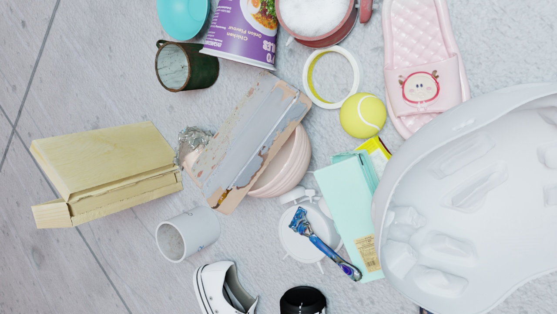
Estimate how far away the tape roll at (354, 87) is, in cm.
60.2
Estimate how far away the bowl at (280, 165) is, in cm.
63.8
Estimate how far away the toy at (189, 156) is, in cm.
74.3
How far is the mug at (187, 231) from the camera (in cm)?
80.5
